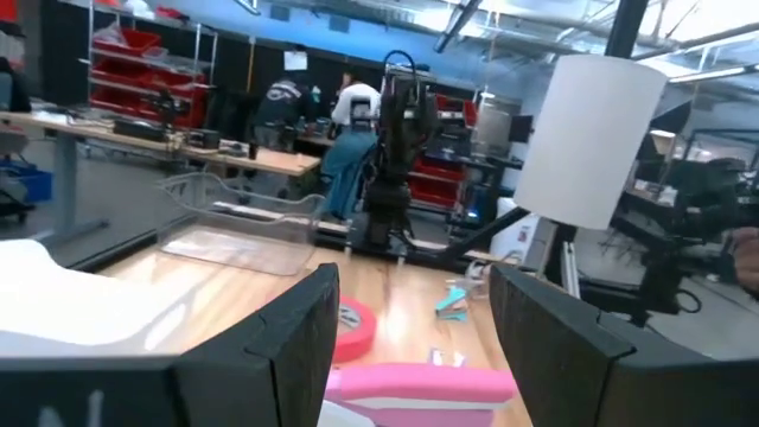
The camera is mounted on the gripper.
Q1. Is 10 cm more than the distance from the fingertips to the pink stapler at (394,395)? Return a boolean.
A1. false

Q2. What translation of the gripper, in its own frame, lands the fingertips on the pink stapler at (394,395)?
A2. left 0.1 cm / down 18.5 cm / forward 14.5 cm

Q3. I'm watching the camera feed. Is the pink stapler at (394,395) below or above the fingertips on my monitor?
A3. below

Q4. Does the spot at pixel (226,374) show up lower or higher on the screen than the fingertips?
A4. lower

